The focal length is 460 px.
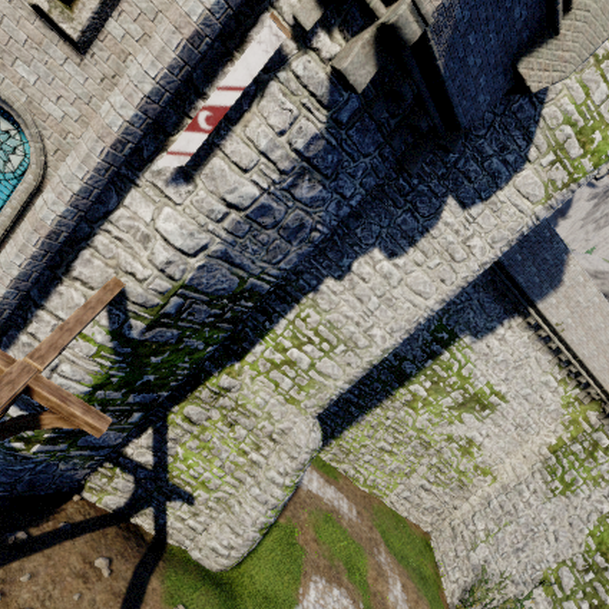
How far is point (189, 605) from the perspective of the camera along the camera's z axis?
12.5 m

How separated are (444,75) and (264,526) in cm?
1316

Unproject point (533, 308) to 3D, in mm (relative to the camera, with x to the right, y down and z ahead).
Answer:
(11052, 282, 21557)

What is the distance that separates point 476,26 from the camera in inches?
311

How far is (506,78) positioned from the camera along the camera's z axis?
9.30m

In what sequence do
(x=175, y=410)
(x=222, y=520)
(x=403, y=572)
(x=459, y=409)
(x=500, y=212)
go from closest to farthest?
(x=500, y=212), (x=175, y=410), (x=222, y=520), (x=403, y=572), (x=459, y=409)

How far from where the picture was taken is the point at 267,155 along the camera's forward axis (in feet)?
27.4

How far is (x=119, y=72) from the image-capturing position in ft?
25.7

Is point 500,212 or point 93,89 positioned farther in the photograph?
point 500,212

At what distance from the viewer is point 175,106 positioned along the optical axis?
26.4 ft

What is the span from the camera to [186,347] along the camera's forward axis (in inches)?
434

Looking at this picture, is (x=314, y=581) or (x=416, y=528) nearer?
(x=314, y=581)

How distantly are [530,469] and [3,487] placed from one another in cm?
2485

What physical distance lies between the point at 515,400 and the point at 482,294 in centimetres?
680

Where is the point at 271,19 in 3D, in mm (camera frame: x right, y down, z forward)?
(-449, -4111, 7371)

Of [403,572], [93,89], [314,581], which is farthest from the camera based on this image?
[403,572]

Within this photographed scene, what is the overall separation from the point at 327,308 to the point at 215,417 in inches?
184

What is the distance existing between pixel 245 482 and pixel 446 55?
1216 cm

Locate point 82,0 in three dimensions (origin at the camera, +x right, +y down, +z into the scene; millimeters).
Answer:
(-3137, -4260, 7380)

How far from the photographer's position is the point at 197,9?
706cm

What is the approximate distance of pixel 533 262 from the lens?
2065 centimetres

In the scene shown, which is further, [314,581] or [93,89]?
[314,581]

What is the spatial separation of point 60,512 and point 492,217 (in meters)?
14.0
